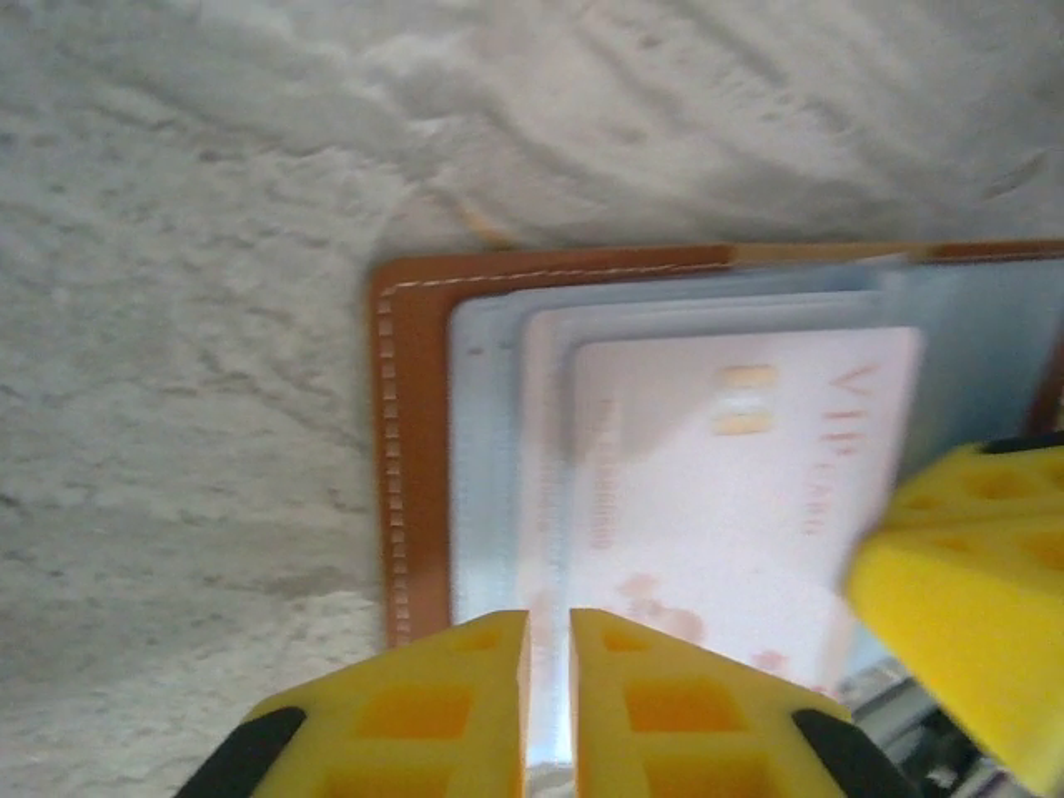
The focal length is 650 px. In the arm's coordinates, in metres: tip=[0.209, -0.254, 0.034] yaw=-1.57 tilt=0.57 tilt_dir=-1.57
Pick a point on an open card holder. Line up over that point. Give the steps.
Open card holder: at (418, 433)
Going straight down, the gripper lands at: (495, 580)
Error right in the image ≈ -0.009 m
Error up in the image ≈ 0.027 m
Image right, in the arm's axes = (cos(yaw), sin(yaw)) = (cos(-1.57), sin(-1.57)) = (0.001, -1.000)
Image up, in the arm's axes = (-sin(yaw), cos(yaw)) = (1.000, 0.001)
Move = error right · image right + error up · image up = -0.009 · (0.001, -1.000) + 0.027 · (1.000, 0.001) = (0.027, 0.009) m
New position = tip + move = (0.209, -0.254) + (0.027, 0.009) = (0.236, -0.245) m
Distance to move = √(0.027² + 0.009²) = 0.028 m
Lined up before moving (within 0.02 m)? 0.028 ≥ 0.02, so no
